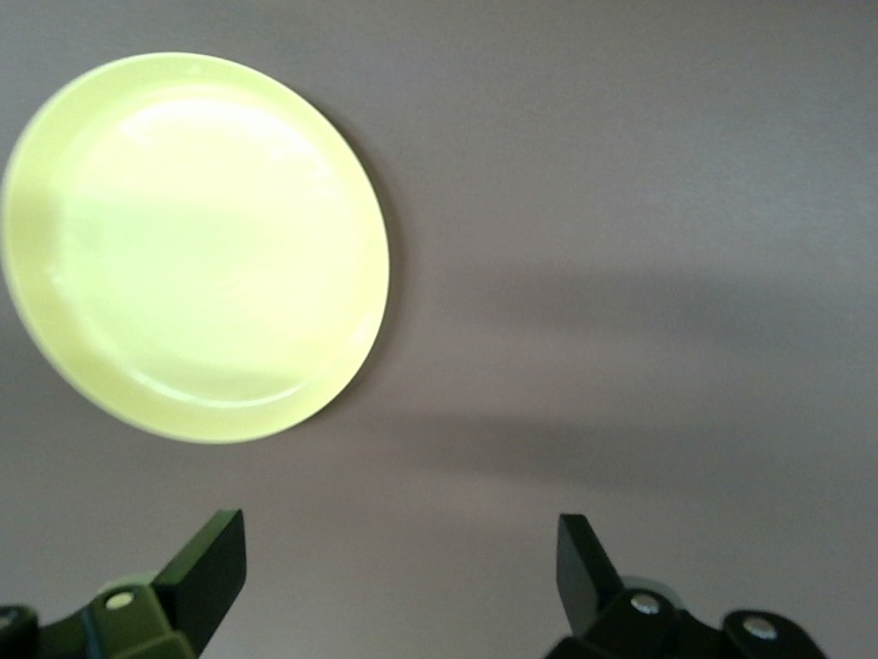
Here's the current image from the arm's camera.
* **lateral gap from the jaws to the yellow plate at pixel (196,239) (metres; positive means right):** -0.110
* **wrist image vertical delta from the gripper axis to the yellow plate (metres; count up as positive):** 0.093
